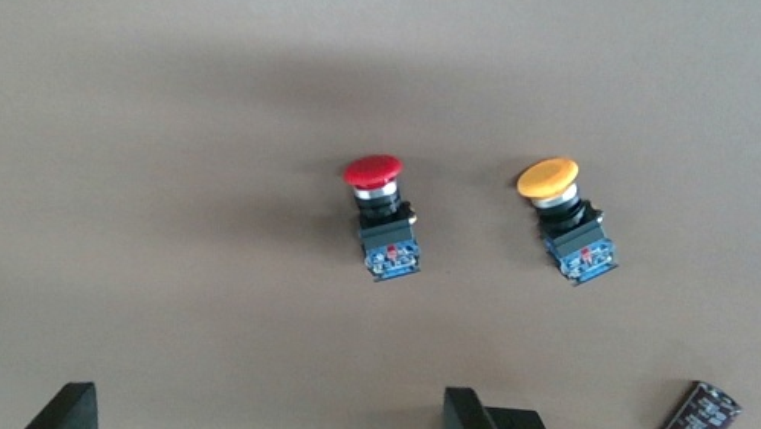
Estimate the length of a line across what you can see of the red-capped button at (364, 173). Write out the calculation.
True span ≈ 3.8 cm
Edges: (343, 177), (402, 167)
Span in pixels = √((402 − 343)² + (177 − 167)²) = 60 px
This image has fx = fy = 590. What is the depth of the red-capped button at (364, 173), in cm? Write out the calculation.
Distance from the camera = focal length × true span / span in pixels = 590 × 3.8 / 60 = 37.4 cm
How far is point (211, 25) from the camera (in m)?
0.38
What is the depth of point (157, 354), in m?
0.45
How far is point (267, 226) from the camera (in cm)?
41.8
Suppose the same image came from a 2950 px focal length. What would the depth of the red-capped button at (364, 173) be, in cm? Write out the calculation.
Distance from the camera = focal length × true span / span in pixels = 2950 × 3.8 / 60 = 186.8 cm
